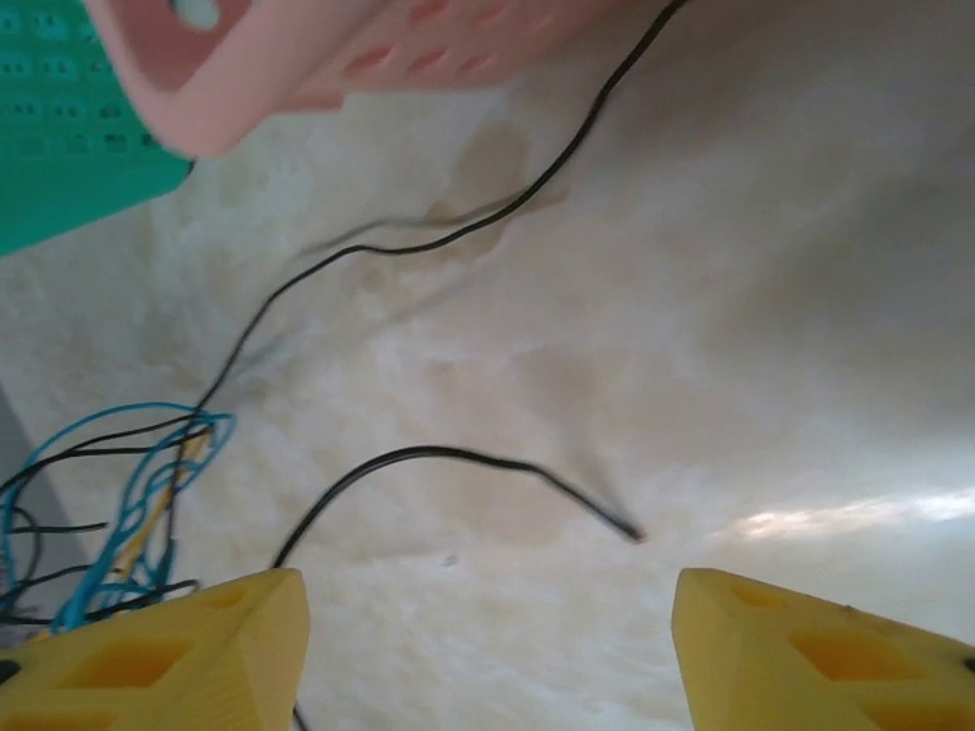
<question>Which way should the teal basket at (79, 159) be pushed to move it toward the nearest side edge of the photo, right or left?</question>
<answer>left</answer>
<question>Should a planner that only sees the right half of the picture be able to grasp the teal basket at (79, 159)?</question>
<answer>no</answer>
